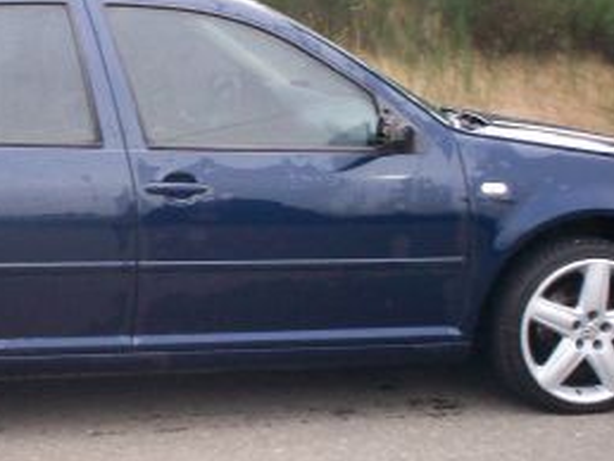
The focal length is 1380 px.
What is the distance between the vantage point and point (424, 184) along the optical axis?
5008 mm

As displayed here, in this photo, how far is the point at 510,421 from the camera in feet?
17.1

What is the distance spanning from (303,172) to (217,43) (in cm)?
56

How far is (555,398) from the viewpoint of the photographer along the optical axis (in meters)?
5.25

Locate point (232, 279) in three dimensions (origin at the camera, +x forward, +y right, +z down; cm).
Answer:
(481, -26, 17)

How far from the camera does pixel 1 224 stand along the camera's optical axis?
4.52 metres

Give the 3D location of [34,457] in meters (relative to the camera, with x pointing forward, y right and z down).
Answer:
(4.61, -0.92, 0.77)

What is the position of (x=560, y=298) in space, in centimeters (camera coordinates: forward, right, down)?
(526, 93, 25)

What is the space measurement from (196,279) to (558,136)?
63.4 inches

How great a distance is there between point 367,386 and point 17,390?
139cm

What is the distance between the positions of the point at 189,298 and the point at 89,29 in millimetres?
1012

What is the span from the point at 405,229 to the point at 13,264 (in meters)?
1.40

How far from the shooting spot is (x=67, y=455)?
4652 millimetres

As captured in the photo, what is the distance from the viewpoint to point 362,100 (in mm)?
5057

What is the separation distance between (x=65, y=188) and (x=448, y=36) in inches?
419

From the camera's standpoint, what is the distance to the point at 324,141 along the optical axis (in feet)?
16.3

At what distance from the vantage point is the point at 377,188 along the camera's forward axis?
495cm

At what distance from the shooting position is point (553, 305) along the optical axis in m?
5.20
